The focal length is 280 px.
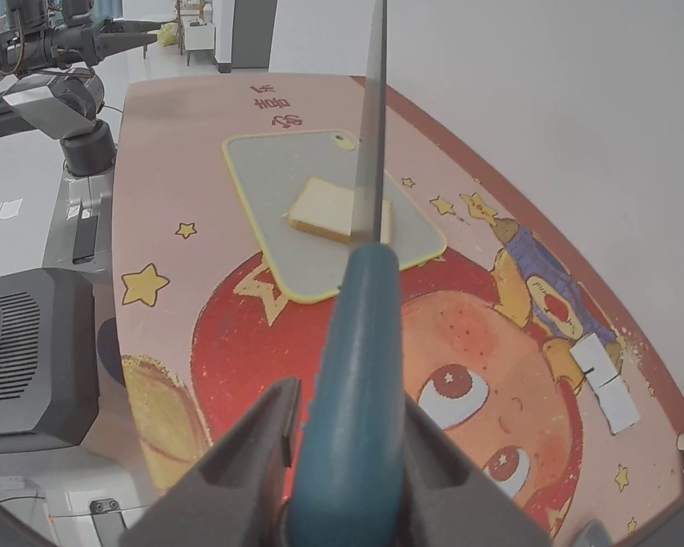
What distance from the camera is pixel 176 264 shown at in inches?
8.98

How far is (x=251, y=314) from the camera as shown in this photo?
0.22 meters

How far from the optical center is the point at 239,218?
0.897ft

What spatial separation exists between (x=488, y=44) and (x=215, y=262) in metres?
0.59

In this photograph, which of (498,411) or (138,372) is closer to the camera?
(138,372)

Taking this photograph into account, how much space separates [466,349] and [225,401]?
0.20 metres

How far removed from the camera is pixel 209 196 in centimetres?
28.0

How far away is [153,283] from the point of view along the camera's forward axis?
213 millimetres

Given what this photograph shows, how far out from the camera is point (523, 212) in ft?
1.38

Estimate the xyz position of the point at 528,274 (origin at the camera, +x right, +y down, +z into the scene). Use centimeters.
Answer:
(24.2, 0.7, 33.3)

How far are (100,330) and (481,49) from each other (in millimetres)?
725

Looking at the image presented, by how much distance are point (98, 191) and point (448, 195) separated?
0.54m

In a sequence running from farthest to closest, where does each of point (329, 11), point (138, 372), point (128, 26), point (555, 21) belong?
point (329, 11) > point (555, 21) > point (128, 26) > point (138, 372)

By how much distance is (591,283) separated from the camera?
36.1 centimetres

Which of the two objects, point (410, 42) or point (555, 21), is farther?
point (410, 42)

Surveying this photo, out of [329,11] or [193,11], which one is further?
[193,11]

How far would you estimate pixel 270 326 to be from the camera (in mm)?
221

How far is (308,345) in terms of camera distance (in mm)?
220

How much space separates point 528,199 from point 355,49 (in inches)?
25.76

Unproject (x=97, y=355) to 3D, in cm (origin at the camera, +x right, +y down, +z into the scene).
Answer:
(-22.5, 8.3, 21.3)

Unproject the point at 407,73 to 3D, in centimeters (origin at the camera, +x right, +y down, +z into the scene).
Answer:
(16.2, -48.1, 58.0)

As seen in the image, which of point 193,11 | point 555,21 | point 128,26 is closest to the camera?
point 128,26

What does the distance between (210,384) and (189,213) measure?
0.552 feet
